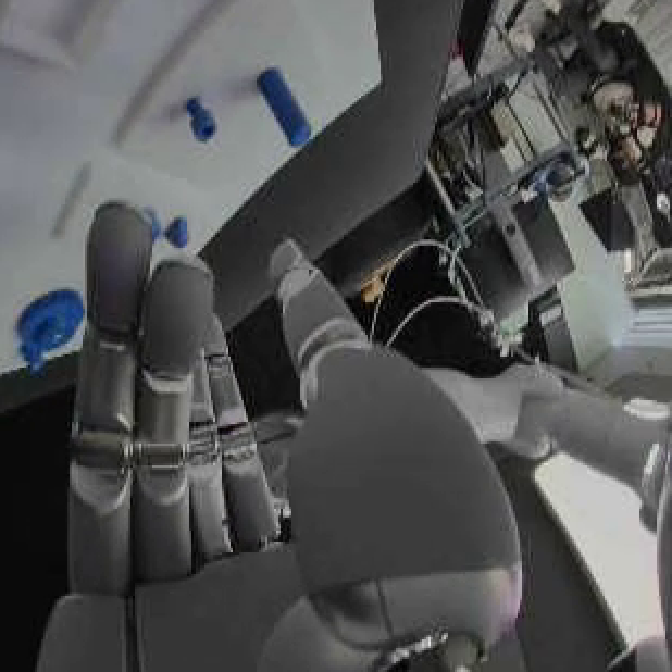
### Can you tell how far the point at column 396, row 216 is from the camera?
145.5 cm.

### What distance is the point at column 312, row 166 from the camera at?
32.1 cm.

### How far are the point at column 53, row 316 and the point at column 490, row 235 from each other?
145.5 cm.

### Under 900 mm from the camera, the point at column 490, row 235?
No.

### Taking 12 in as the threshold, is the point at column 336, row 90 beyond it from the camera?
No.

